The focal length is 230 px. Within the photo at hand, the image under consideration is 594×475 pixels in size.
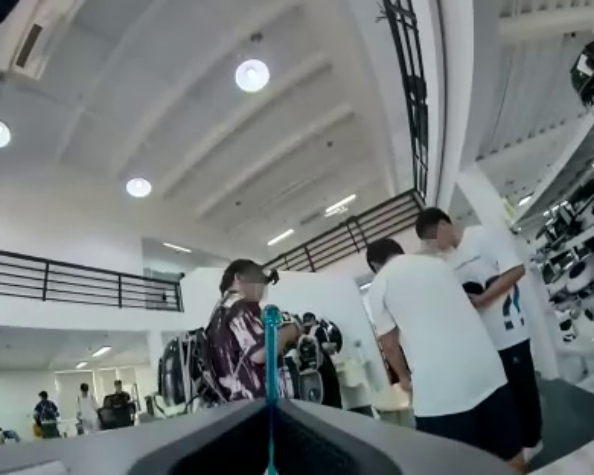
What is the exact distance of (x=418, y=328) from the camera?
0.795 m

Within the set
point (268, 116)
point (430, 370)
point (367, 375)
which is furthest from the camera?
point (268, 116)

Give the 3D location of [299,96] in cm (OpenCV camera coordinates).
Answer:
(8.7, -314.8, 494.2)

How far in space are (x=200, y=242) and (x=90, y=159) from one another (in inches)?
142.24

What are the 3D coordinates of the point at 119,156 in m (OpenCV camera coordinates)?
(-3.862, -2.011, 4.338)

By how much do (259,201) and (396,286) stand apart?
6.508 meters

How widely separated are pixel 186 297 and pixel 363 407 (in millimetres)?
4177

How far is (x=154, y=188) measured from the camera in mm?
5433

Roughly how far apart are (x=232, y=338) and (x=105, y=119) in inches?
208.47

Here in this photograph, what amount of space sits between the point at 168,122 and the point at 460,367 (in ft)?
18.640

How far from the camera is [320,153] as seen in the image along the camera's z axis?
6.351 metres

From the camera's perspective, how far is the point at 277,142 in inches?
225.44

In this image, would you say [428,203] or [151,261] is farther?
[151,261]

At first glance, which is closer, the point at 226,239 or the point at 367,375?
the point at 367,375

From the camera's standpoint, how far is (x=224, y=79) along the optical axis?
410.4 centimetres

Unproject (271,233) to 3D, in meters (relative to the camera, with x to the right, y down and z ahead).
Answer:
(-0.906, -0.154, 8.398)

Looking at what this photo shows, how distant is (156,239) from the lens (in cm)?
534.8

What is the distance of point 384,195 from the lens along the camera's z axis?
803.4 cm

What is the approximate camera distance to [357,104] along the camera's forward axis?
5.244m

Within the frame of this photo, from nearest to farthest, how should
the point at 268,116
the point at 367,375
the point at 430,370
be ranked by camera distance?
the point at 430,370 → the point at 367,375 → the point at 268,116

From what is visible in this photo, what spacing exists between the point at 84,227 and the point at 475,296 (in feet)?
20.731

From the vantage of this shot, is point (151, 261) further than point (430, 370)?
Yes

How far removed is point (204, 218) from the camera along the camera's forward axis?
272.14 inches
